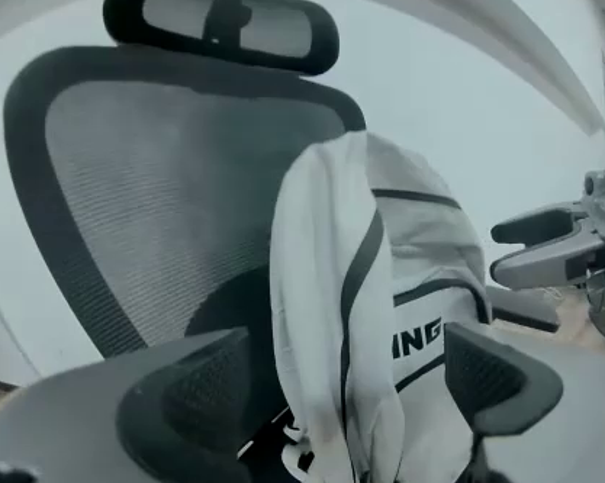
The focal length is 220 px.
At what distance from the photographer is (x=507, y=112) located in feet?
1.713

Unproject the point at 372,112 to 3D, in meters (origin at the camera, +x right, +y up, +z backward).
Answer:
(0.165, 0.326, -0.475)

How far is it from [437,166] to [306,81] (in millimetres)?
444

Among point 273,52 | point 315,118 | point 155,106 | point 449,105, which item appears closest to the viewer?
point 155,106

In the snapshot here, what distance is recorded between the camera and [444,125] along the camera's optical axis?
0.509 m

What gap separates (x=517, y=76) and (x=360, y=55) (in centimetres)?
76.8

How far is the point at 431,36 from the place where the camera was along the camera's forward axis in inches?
16.15

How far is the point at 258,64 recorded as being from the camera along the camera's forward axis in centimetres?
28.3

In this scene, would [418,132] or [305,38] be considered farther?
[418,132]

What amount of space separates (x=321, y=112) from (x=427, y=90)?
380 mm

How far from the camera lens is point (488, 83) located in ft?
1.571

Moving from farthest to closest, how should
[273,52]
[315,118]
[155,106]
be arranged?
1. [315,118]
2. [273,52]
3. [155,106]

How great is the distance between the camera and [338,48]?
305 mm

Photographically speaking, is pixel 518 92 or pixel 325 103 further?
pixel 518 92

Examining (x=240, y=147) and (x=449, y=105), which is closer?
(x=240, y=147)

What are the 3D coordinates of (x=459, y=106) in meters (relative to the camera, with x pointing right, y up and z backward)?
(0.473, 0.425, -0.495)

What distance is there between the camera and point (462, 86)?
475 mm

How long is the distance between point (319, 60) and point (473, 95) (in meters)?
0.581

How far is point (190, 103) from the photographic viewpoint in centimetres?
23.8

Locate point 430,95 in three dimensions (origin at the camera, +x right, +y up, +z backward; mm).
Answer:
(350, 423, -475)

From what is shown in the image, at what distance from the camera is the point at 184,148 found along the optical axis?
0.770 ft

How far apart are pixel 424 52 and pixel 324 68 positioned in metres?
0.389

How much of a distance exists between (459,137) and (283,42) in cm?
57.8
